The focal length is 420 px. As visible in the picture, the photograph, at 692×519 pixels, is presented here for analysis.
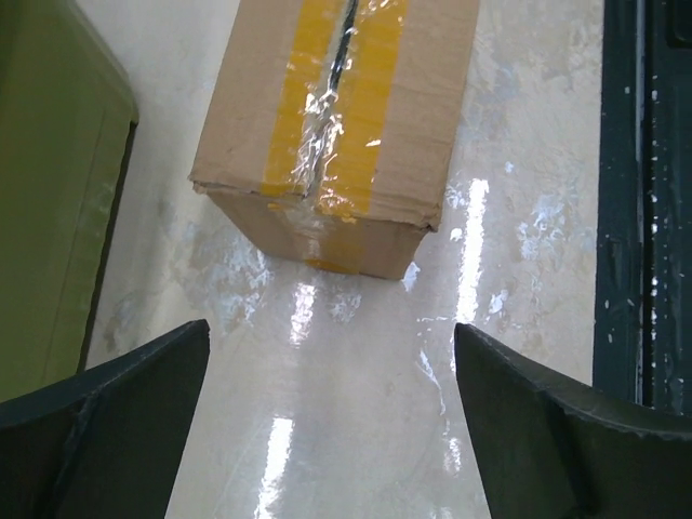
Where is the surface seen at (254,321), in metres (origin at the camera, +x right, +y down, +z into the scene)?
(-0.072, 0.043, 0.309)

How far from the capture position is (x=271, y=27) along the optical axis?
198 mm

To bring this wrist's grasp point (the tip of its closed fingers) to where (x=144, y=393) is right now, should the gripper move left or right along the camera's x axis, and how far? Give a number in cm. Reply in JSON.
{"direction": "left", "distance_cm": 4.2}

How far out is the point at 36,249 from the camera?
23.0cm

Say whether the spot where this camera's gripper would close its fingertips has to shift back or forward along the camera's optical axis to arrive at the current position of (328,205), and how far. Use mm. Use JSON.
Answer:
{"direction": "forward", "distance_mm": 33}

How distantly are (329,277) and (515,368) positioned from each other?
0.725 feet

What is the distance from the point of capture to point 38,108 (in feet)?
0.711

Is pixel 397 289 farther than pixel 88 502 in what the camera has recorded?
Yes

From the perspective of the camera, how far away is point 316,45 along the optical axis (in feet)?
0.638

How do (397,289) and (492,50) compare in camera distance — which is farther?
(492,50)

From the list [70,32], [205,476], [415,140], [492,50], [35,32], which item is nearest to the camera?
[415,140]

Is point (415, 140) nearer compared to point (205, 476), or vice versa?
point (415, 140)

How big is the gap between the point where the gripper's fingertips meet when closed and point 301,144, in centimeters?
8.5

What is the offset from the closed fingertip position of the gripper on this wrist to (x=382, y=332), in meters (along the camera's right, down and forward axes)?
(0.029, 0.026, 0.158)

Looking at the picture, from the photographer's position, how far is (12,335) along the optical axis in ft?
0.726

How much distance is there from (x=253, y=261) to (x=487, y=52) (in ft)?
0.852

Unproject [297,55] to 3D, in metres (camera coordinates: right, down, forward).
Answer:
(-0.025, -0.096, 0.194)

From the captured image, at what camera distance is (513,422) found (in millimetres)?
97

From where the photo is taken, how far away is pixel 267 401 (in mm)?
298

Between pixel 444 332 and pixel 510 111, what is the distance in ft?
0.616

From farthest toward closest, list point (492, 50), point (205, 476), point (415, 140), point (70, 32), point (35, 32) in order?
point (492, 50)
point (205, 476)
point (70, 32)
point (35, 32)
point (415, 140)

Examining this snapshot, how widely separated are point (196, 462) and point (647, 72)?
0.468 m

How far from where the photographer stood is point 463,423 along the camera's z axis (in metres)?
0.294

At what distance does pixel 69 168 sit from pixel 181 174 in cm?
9.0

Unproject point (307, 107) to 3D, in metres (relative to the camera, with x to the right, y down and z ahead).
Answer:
(-0.020, -0.069, 0.188)

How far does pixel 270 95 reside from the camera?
7.47 inches

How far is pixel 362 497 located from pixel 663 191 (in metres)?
0.321
